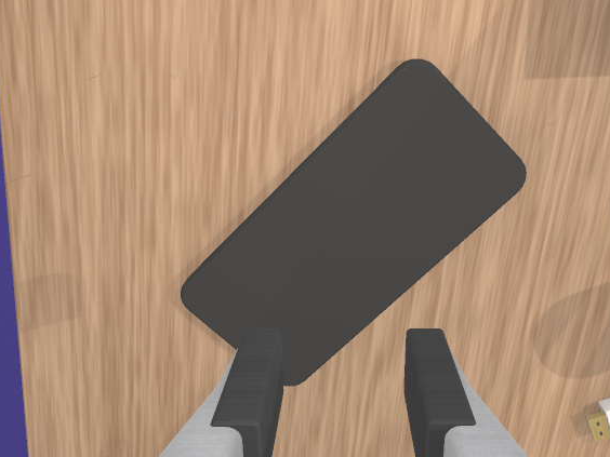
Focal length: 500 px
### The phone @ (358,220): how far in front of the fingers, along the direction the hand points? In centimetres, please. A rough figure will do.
Approx. 10cm

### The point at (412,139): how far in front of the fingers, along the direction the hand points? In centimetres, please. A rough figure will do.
Approx. 10cm

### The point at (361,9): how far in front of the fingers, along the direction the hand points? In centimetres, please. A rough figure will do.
Approx. 11cm

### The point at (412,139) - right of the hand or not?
Yes

